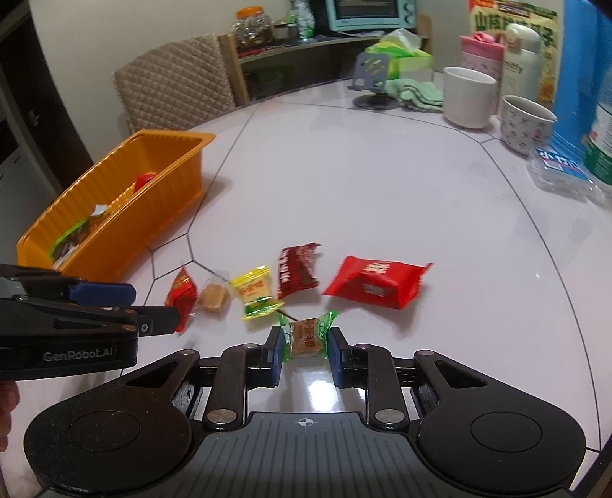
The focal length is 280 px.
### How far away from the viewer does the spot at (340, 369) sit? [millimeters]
96

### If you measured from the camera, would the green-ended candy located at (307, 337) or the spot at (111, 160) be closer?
green-ended candy located at (307, 337)

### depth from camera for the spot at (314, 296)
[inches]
8.5

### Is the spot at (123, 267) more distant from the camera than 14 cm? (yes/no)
Yes.

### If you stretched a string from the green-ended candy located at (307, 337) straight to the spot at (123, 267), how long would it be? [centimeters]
24.2

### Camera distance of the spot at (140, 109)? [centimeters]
84.6

